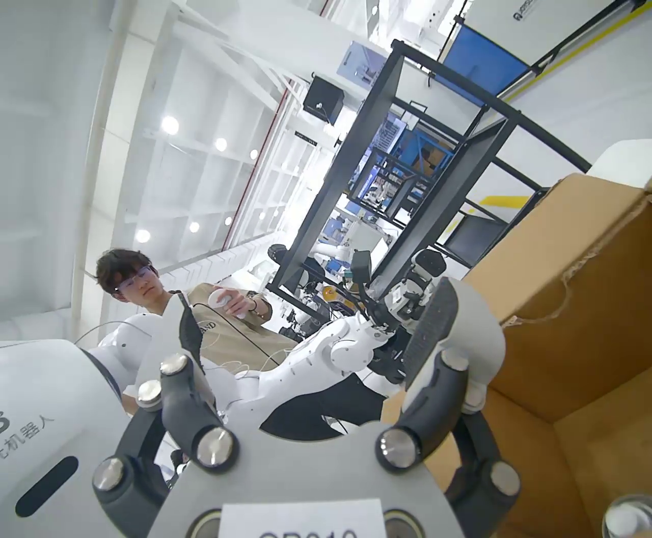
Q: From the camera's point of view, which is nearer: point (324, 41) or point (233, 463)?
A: Point (233, 463).
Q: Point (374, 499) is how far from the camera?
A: 5.5 cm.
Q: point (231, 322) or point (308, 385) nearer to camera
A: Point (308, 385).
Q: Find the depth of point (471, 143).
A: 81.9 cm.
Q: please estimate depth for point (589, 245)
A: 19.4 cm.
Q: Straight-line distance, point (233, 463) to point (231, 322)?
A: 94.1 cm.
